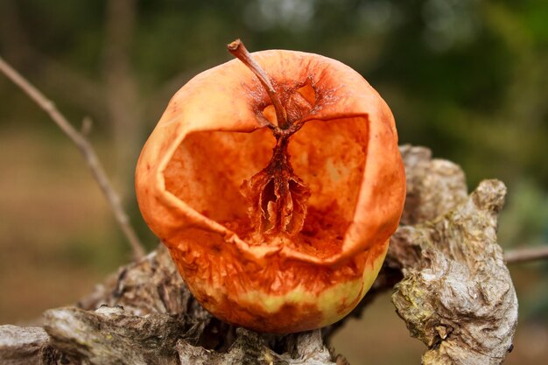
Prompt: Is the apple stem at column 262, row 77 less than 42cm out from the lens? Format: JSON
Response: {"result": true}

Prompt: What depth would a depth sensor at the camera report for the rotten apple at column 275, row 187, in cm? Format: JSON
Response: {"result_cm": 26.5}

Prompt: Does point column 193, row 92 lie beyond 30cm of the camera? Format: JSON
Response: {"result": false}

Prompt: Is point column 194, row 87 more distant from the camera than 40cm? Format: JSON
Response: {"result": false}

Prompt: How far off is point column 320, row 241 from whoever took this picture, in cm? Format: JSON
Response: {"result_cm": 27.5}

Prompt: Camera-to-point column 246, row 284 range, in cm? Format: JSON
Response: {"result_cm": 24.5}

